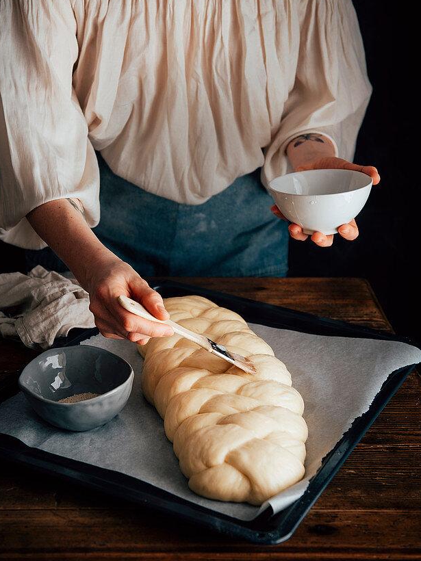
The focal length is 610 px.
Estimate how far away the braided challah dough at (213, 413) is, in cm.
90.7
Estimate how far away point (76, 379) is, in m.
1.012
